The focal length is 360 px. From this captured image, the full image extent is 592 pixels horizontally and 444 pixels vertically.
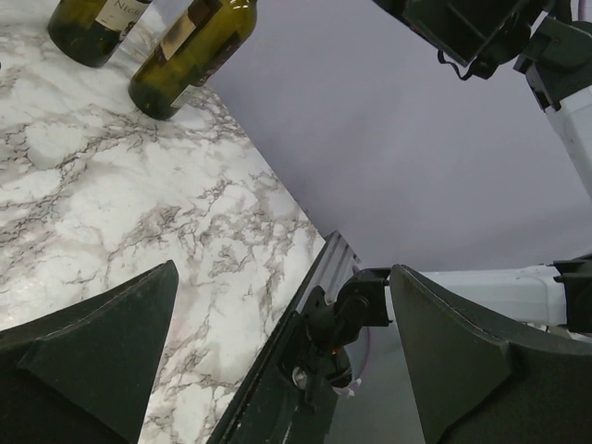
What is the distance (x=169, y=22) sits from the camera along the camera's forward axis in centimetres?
71.5

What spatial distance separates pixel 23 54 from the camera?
1.327ft

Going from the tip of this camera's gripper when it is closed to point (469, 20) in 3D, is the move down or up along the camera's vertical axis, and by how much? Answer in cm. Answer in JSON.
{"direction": "up", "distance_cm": 18.0}

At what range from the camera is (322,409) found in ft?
1.60

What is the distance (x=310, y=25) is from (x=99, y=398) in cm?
70.3

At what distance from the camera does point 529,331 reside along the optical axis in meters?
0.08

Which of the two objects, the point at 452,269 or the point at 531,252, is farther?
the point at 452,269

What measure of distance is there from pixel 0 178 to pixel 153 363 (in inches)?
11.88

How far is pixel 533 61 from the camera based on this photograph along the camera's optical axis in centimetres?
35.2

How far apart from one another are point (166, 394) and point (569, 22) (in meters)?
0.52

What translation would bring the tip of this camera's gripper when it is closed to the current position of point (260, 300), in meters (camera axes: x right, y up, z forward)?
(-0.048, -0.085, 0.360)

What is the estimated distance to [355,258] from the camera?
82.4 centimetres

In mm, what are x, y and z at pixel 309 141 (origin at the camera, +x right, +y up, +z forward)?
(21, 175, 745)

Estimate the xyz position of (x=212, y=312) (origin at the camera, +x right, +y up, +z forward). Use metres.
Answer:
(-0.103, -0.102, 0.430)

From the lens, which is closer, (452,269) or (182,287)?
(182,287)

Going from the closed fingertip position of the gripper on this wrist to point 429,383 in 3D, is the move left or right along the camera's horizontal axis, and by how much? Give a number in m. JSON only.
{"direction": "right", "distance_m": 0.045}

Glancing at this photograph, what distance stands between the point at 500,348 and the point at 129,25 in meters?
0.53

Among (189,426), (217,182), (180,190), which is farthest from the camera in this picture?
(217,182)

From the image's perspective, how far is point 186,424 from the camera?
1.106 ft

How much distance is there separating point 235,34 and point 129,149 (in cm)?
19.8

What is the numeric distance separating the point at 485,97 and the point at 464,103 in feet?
0.11

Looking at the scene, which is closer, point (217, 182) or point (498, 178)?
point (217, 182)

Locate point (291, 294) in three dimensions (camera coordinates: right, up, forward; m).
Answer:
(-0.012, -0.108, 0.576)

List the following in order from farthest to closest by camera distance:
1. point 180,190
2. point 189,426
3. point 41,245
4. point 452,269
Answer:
point 452,269, point 180,190, point 189,426, point 41,245

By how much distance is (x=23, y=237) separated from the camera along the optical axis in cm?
30.8

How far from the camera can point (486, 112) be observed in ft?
2.07

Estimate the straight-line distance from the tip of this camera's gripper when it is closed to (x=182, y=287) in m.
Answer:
0.30
